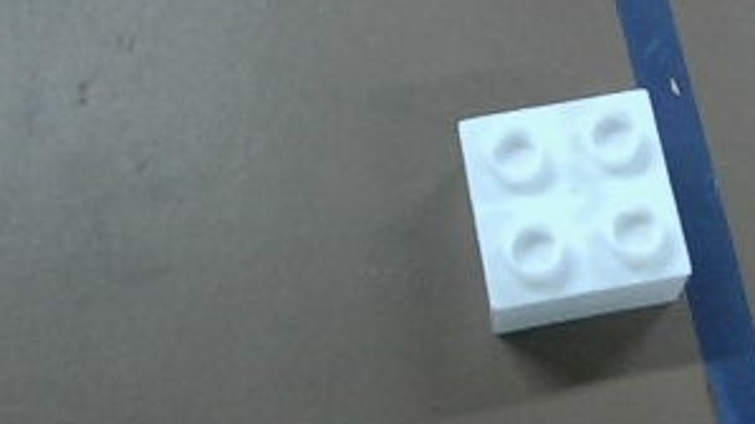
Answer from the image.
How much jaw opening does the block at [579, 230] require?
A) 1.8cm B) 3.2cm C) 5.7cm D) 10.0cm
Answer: B
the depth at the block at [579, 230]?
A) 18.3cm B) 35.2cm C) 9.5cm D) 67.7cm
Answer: A
